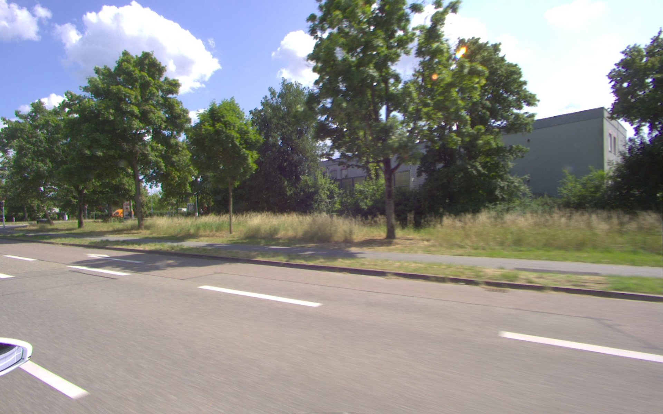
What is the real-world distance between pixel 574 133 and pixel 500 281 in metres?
28.8

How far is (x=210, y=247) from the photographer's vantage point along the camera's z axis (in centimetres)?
1539

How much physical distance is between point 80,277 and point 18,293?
190cm

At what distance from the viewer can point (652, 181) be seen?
20.8m

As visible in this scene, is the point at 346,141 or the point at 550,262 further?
the point at 346,141

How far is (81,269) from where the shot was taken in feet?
32.8

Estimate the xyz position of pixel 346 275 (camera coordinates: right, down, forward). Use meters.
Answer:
(0.40, 1.59, 9.04)

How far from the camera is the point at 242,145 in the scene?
66.0 feet

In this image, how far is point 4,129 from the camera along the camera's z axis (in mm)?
27584

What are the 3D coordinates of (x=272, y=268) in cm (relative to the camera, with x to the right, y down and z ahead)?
(-177, 160, 1022)

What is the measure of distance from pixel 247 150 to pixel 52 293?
14.2 meters

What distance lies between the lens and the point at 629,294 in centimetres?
639

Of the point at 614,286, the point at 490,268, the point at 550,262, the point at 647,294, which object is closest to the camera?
the point at 647,294

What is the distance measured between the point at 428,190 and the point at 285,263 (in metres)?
16.7

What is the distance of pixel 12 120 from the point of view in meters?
28.5

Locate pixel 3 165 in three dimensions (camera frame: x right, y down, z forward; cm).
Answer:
(-3297, -467, 3400)

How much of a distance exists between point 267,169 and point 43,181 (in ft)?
78.7

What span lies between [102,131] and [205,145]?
9.20 m

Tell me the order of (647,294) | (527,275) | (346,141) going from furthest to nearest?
(346,141)
(527,275)
(647,294)

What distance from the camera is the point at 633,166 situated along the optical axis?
22.1 meters

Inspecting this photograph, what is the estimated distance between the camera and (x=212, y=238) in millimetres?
18636

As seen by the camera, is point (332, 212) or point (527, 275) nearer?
point (527, 275)

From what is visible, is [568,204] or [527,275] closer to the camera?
[527,275]
